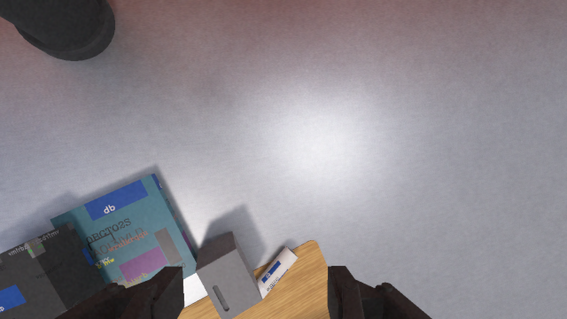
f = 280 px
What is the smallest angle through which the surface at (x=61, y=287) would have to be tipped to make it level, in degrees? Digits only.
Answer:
68
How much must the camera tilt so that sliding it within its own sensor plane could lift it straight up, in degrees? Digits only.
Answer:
76
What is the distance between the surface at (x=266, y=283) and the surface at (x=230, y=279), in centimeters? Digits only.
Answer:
7.3
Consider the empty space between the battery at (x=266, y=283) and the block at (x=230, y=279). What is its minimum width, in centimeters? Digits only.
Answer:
0.5
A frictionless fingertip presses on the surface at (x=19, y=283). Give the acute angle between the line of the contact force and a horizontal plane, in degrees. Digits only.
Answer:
68
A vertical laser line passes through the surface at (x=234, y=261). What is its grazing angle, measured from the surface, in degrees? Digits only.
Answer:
90
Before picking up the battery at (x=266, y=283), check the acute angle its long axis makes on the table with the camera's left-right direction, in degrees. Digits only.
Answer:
46
